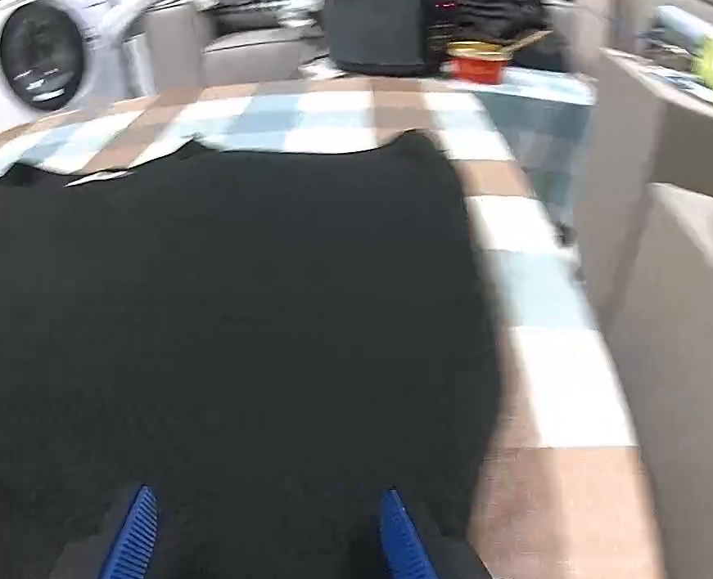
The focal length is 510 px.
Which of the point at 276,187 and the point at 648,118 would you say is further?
the point at 648,118

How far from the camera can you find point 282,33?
152.6 cm

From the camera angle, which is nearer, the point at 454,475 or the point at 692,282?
the point at 454,475

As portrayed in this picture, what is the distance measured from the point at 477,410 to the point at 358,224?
0.126 metres

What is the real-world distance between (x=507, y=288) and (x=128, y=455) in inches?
7.37

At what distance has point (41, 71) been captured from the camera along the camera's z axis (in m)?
1.695

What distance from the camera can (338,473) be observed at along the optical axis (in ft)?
0.480

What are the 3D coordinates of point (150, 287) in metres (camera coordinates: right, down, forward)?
(-0.095, -0.003, 0.219)

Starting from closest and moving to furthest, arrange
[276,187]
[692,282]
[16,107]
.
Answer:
[692,282]
[276,187]
[16,107]

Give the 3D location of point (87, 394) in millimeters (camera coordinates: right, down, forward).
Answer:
(-102, 38, 167)

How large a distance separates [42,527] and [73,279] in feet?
0.446

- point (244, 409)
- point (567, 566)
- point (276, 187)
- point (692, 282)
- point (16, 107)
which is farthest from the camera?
point (16, 107)

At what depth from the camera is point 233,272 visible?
22.8 cm

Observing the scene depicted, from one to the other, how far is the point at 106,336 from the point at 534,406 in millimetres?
177

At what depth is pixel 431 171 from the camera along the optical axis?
0.309 m

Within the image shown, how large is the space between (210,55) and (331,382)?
160.8cm

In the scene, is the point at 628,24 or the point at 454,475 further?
the point at 628,24

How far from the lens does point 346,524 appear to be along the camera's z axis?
0.133 meters

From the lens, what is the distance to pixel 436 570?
7.9 centimetres

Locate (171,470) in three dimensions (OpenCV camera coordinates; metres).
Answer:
(-0.058, 0.057, 0.144)

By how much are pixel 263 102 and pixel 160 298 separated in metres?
0.367

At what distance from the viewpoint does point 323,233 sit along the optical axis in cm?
25.4

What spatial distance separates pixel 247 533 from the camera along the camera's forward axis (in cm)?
12.8
